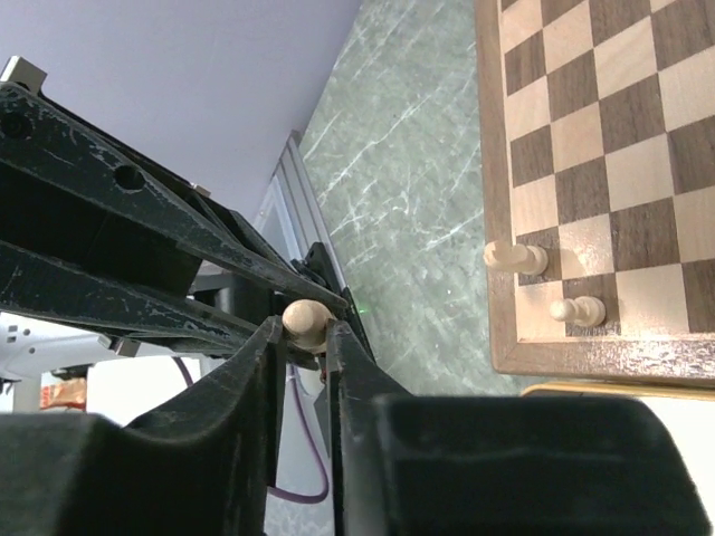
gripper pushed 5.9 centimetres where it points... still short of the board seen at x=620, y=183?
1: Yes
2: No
1: Yes
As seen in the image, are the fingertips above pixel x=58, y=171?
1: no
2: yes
1: no
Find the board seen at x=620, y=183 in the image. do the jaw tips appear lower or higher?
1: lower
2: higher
1: lower
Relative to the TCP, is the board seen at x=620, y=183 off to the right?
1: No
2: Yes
2: Yes
